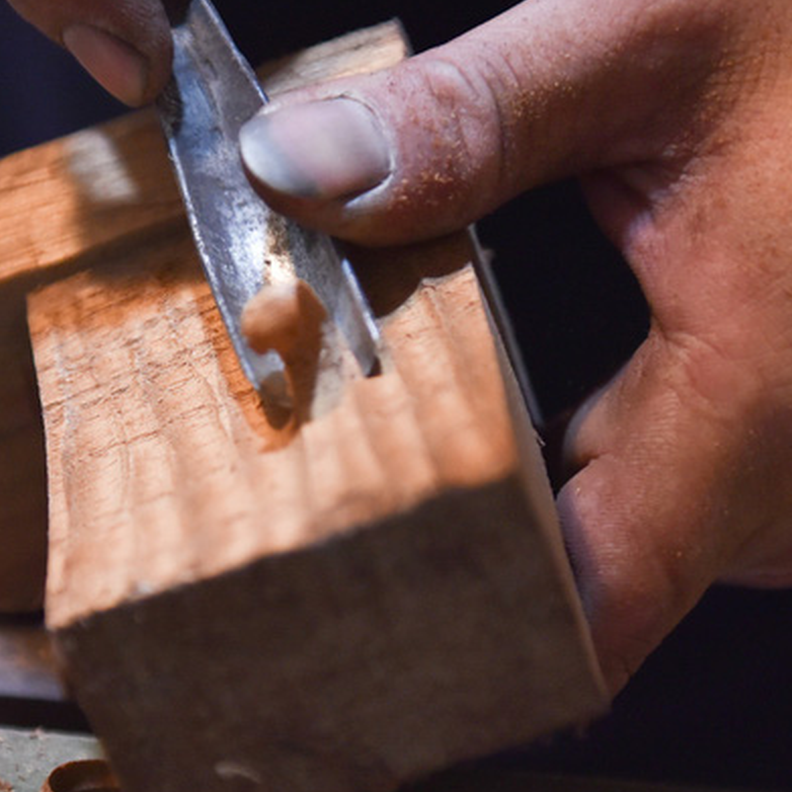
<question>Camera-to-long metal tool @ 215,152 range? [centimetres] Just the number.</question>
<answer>25.5</answer>
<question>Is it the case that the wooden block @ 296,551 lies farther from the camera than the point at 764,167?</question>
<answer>no</answer>
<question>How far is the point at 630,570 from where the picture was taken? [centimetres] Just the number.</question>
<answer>26.2</answer>
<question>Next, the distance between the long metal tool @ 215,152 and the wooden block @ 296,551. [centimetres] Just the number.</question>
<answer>8.5</answer>
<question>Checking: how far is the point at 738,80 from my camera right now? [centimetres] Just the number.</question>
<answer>27.1</answer>
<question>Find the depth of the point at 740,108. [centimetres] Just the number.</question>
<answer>27.2</answer>
